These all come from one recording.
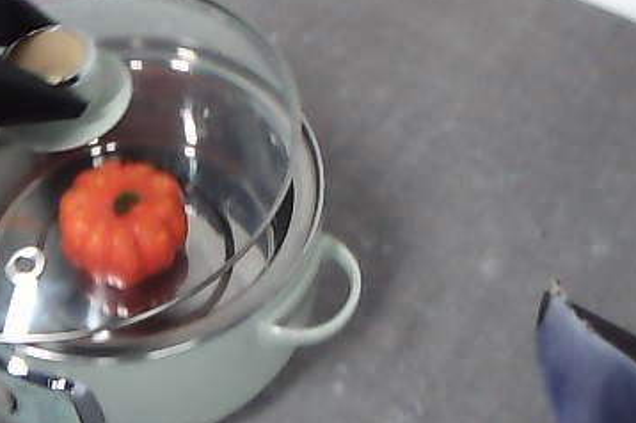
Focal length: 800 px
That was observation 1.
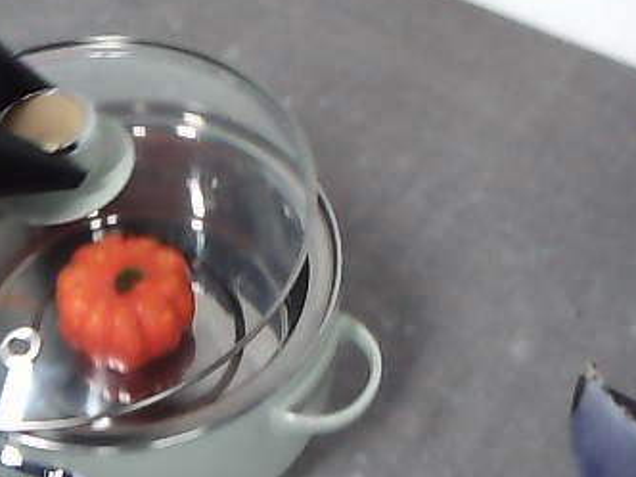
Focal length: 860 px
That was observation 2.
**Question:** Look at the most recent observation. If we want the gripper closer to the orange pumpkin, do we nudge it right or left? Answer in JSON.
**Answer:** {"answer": "left"}

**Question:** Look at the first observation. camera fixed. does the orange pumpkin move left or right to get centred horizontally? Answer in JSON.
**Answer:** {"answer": "right"}

